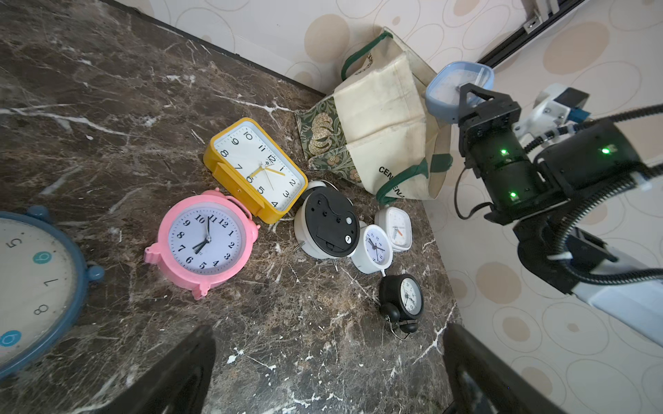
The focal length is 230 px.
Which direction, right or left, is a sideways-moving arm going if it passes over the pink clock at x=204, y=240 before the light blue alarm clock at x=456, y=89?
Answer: right
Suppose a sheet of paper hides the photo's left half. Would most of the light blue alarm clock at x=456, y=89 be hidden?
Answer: no
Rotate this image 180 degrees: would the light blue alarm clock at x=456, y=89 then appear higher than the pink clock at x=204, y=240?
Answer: no
